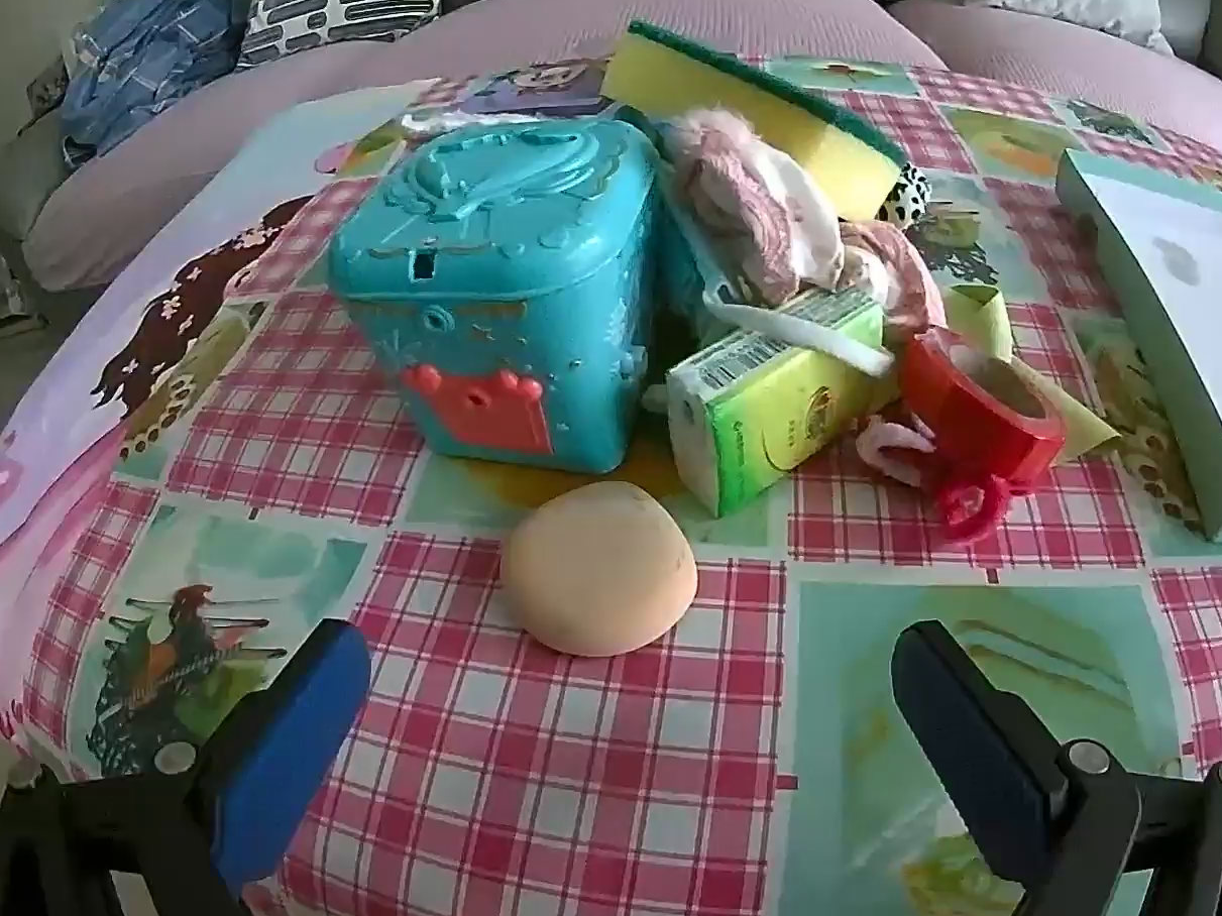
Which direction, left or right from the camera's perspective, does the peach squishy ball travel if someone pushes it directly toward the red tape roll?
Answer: right
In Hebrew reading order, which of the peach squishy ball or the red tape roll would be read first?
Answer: the red tape roll
